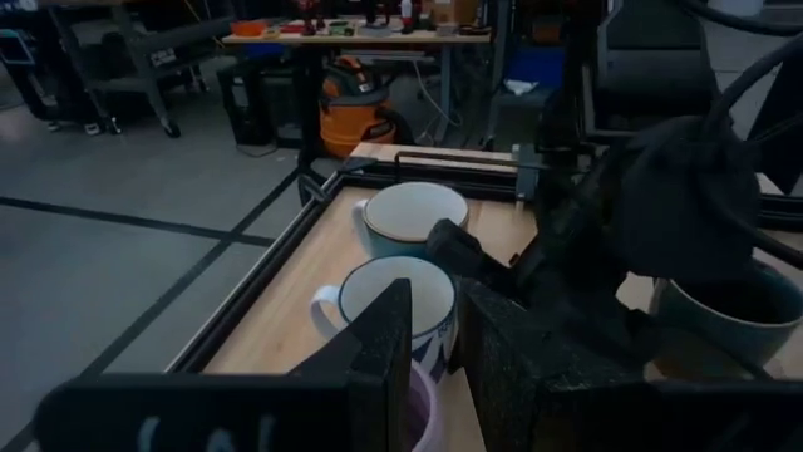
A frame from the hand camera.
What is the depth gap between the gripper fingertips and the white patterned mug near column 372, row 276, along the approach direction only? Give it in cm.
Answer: 18.0 cm
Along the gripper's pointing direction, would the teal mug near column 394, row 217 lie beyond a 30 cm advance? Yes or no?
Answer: no
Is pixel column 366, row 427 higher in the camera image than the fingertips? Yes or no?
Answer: no
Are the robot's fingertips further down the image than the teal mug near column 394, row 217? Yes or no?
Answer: yes
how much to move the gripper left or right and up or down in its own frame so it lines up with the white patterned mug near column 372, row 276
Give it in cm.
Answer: 3.5 cm to the left, then 8.2 cm down
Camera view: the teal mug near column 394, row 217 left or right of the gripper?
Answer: left
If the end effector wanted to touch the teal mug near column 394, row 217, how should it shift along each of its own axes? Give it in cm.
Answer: 2.0 cm to the left, then 5.4 cm down, then 23.6 cm forward
